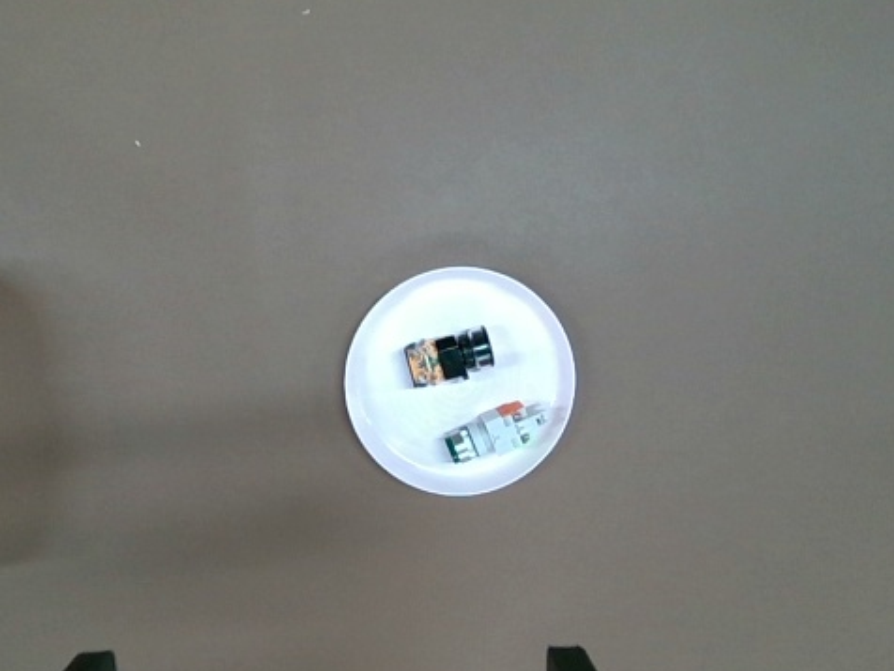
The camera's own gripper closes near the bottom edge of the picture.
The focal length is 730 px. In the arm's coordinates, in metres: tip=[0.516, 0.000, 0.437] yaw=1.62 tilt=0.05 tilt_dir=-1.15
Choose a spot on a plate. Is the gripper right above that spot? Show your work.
Plate: at (402, 421)
Going straight down, the gripper lands at: (384, 399)
Offset right in the picture ≈ 0.015 m
Offset up in the picture ≈ -0.019 m
Picture right, in the arm's axes = (cos(yaw), sin(yaw)) = (cos(1.62), sin(1.62)) = (-0.049, 0.999)
Picture up, in the arm's axes = (-sin(yaw), cos(yaw)) = (-0.999, -0.049)
Move = offset right × picture right + offset up × picture up = 0.015 × (-0.049, 0.999) + (-0.019) × (-0.999, -0.049) = (0.018, 0.016) m
Goal = tip + move = (0.516, 0.000) + (0.018, 0.016) = (0.534, 0.016) m
Length of the move = √(0.018² + 0.016²) = 0.024 m
Lined up (within 0.02 m)? 0.024 ≥ 0.02, so no
